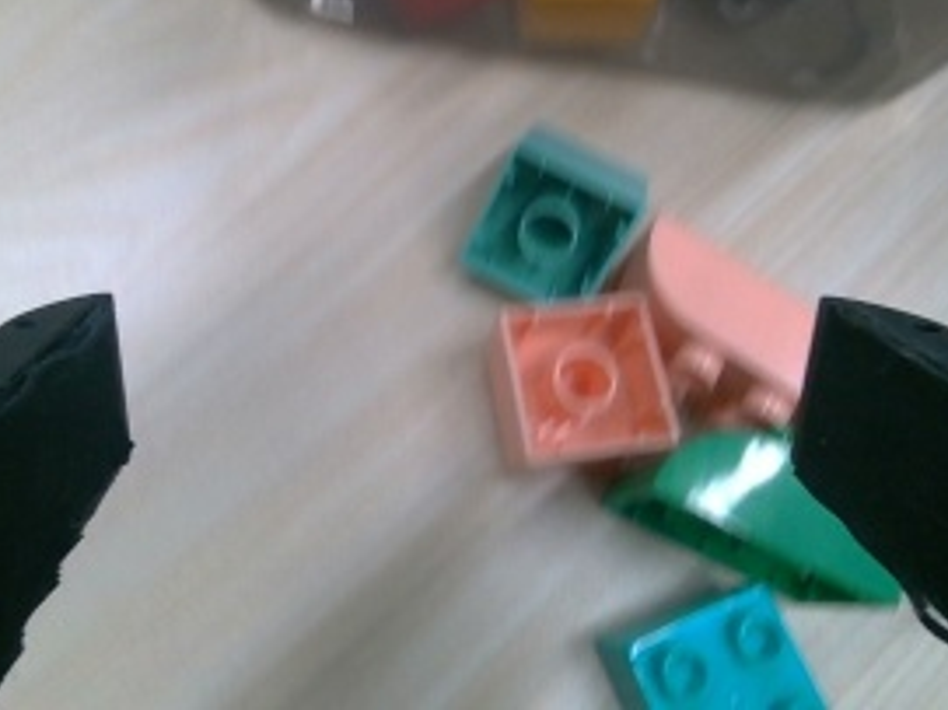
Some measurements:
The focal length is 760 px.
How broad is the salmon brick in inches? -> about 1.4 inches
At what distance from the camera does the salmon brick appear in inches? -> about 6.3 inches
